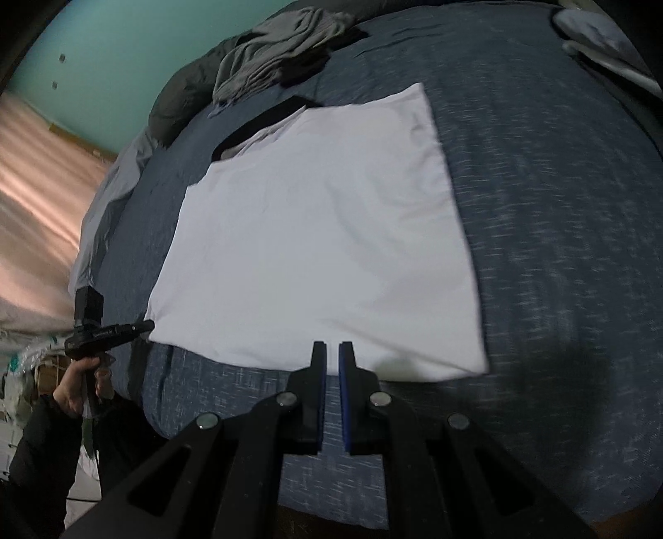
distance from camera to the spot at (416, 75)? -> 24.8 centimeters.
Could you check if the spot at (246, 387) is closer to the camera than 42 centimeters? -> Yes.
Relative to the camera, is the spot at (440, 297) nearer than the spot at (340, 92)? -> Yes.
distance camera the spot at (537, 281) -> 11.9 centimeters.
is the spot at (296, 426) behind the spot at (203, 212) depth-wise -> No.
